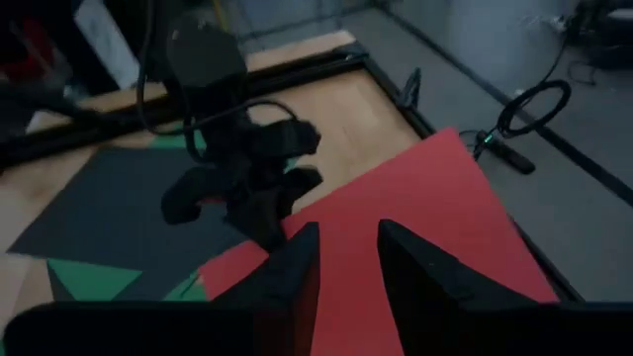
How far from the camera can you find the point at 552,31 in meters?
2.07

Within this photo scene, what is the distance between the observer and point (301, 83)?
65.5cm

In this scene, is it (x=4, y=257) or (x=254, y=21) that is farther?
(x=254, y=21)

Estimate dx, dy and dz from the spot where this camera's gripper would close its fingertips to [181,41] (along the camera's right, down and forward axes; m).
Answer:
(-0.123, -0.134, 0.156)

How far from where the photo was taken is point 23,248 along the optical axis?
18.35 inches

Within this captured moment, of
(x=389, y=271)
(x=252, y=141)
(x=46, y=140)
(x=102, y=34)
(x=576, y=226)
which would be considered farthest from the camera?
(x=576, y=226)

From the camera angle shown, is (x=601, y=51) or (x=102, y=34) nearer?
(x=102, y=34)

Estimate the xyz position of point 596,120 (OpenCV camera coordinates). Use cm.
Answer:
(132.1, -27.9, 149.0)

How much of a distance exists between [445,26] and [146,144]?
2346mm

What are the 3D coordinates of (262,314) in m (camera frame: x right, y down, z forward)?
(-0.006, 0.015, 0.036)

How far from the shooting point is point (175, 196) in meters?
0.26

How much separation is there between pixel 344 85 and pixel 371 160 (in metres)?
0.21

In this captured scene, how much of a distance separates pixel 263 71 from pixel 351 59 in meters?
0.18

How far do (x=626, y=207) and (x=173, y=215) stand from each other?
158.2 centimetres

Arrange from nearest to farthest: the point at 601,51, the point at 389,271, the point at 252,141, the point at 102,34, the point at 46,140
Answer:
the point at 389,271, the point at 252,141, the point at 46,140, the point at 102,34, the point at 601,51

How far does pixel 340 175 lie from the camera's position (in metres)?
0.48

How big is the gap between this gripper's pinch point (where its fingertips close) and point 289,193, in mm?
240

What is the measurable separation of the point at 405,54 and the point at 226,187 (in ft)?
6.92

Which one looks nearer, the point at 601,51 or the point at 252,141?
the point at 252,141

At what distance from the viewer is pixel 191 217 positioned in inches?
11.19

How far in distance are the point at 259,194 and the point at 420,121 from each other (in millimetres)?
333

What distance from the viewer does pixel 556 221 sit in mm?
1190

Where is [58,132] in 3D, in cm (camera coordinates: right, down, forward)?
(-49.8, -9.2, 61.2)

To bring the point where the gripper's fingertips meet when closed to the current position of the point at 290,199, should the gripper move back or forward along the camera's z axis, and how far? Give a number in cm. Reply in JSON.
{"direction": "forward", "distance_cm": 23.8}

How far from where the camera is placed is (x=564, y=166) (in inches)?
52.77

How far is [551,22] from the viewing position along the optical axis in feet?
6.88

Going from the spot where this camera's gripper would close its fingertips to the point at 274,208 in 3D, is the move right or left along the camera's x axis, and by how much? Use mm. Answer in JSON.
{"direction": "left", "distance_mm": 52}
